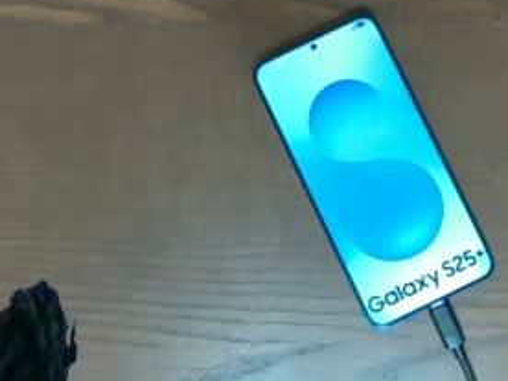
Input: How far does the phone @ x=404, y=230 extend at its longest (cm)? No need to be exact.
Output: 16 cm or so.
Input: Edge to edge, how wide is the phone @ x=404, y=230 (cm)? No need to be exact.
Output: Somewhere near 7 cm.
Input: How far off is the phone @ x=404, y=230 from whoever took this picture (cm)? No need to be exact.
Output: Roughly 32 cm from the viewpoint.
